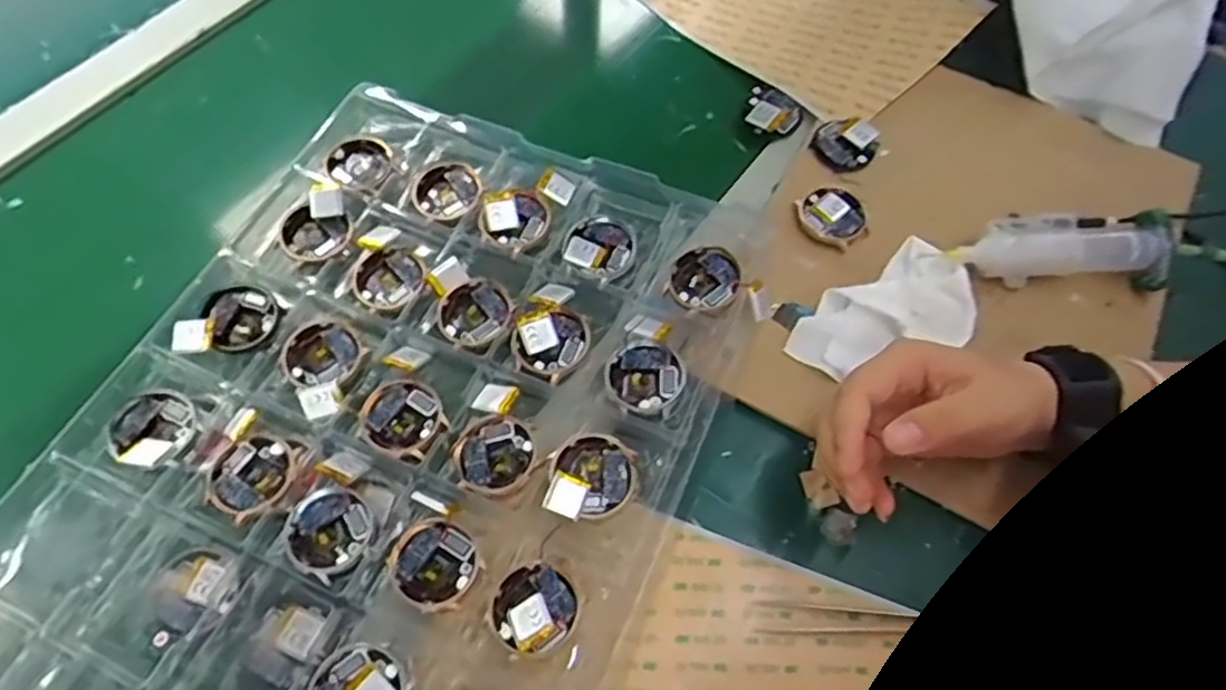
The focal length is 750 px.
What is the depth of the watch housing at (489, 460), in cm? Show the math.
Edge pixels: (451, 456), (536, 456)
Physical size ≈ 4.5 cm
Apparent size = 536 - 451 = 85 px
Depth = focal length · physical size / apparent size = 750 · 4.5 / 85 = 39.7 cm
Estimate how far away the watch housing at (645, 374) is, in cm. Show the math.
Edge pixels: (611, 356), (673, 404)
Physical size ≈ 4.5 cm
Apparent size = √((673 - 611)² + (404 - 356)²) = 78 px
Depth = focal length · physical size / apparent size = 750 · 4.5 / 78 = 43.3 cm
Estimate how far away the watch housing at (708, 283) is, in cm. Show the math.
Edge pixels: (668, 281), (741, 281)
Physical size ≈ 4.3 cm
Apparent size = 741 - 668 = 73 px
Depth = focal length · physical size / apparent size = 750 · 4.3 / 73 = 44.2 cm
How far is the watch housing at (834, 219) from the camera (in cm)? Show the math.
Edge pixels: (796, 219), (866, 219)
Physical size ≈ 4.6 cm
Apparent size = 866 - 796 = 70 px
Depth = focal length · physical size / apparent size = 750 · 4.6 / 70 = 49.3 cm
